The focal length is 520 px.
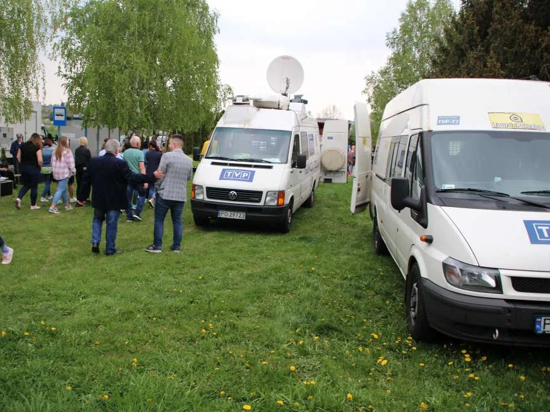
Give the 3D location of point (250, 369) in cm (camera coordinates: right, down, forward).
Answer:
(-21, 139, 442)

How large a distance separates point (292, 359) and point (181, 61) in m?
27.6

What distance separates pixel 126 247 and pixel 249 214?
2593mm

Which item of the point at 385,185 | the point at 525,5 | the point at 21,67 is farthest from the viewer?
the point at 21,67

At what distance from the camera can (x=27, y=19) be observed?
1966 centimetres

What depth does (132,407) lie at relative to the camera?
3616mm

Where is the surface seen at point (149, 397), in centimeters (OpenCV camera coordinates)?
(-92, 141, 379)

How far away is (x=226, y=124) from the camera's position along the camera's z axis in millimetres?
11885

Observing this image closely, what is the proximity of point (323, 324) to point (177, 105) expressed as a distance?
1069 inches

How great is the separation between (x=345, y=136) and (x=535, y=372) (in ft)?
58.6

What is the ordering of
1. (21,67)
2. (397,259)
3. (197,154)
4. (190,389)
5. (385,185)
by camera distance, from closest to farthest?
1. (190,389)
2. (397,259)
3. (385,185)
4. (197,154)
5. (21,67)

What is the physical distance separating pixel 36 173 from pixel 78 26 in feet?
62.4

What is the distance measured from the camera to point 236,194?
10618 mm

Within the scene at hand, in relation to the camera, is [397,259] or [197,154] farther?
[197,154]

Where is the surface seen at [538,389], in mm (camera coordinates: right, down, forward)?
(2121, 1482, 4223)

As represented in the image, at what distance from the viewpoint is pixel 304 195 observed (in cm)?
1360

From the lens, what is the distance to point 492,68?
50.9 ft

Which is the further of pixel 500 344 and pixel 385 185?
pixel 385 185

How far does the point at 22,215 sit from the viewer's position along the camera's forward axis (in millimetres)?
12307

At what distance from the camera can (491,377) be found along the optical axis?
440cm

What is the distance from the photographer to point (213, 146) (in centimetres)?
1157

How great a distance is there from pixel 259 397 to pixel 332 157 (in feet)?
57.8

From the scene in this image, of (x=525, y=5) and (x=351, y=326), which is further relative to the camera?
(x=525, y=5)
